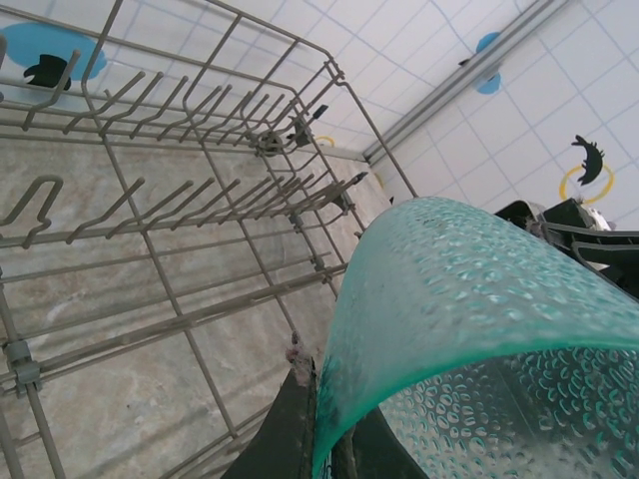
Give the depth of the spot at pixel (468,275) relative to the camera.
a. 0.080m
b. 0.164m
a
Could you tell me how far apart the spot at pixel (621,36) and the spot at pixel (162,67) really are?
a. 1.123m
b. 0.695m
c. 0.267m
d. 0.431m
b
How far is the spot at pixel (86,300) located from the spot at pixel (92,341)?
a. 0.033m
b. 0.064m
c. 0.017m
a
Depth reading at the spot at pixel (92,341)?
a. 0.292m
b. 0.566m
a
Range to the spot at pixel (621,36)?
a. 0.311m
b. 1.227m
c. 0.618m
d. 2.438m
c
please estimate depth for the spot at pixel (88,296)
a. 0.552m
b. 0.996m
c. 0.170m
d. 0.306m
d
distance camera the spot at pixel (162,67)
a. 0.687m
b. 0.446m
b
Tell me the distance between the camera and the spot at pixel (444,166).
a. 0.805m
b. 0.445m
a
